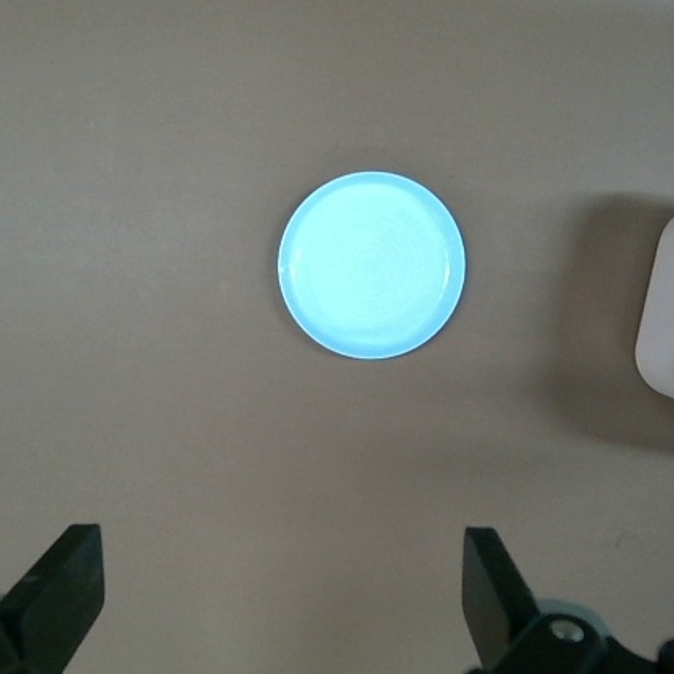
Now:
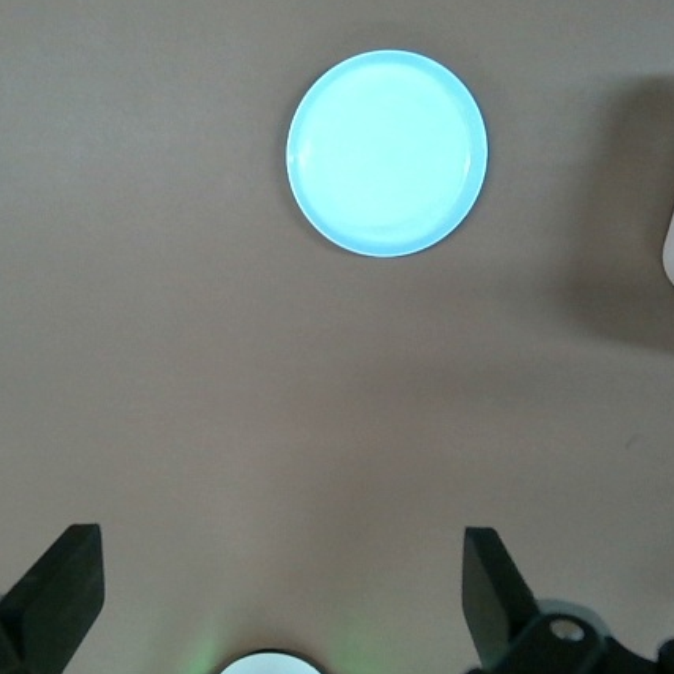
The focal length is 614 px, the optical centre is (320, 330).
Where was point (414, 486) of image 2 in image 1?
[405, 590]
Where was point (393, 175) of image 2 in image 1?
[378, 283]
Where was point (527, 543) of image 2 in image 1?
hidden
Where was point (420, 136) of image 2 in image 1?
[402, 247]
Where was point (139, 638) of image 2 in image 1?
out of view
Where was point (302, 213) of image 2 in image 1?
[292, 318]
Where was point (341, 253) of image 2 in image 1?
[330, 355]
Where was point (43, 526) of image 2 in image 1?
hidden
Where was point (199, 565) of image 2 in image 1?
out of view
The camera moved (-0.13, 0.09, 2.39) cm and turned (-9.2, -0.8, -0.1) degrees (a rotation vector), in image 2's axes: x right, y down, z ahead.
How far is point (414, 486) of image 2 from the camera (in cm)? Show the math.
Same point in image 1: (405, 590)
Lens distortion: small
With the camera's turn undone = (405, 590) rotated by (9.2, 0.8, 0.1) degrees = (409, 481)
Shift in x = 409 − 414 = -5 px, too small to triangulate
Depth ≈ 66.0 cm
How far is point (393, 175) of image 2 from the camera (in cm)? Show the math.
Same point in image 1: (378, 283)
Lens distortion: small
With the camera's turn undone = (378, 283) rotated by (9.2, 0.8, 0.1) degrees = (388, 182)
Shift in y = 182 − 175 = 7 px, too small to triangulate
Depth ≈ 58.1 cm
